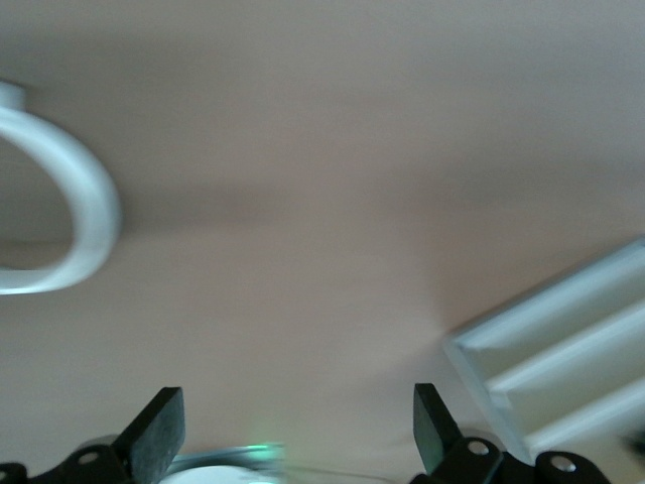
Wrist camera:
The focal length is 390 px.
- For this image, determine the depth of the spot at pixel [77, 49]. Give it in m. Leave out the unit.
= 0.272
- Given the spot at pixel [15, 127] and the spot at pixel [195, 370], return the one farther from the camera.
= spot at pixel [195, 370]
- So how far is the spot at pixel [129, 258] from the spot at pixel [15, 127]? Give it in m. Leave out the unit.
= 0.136
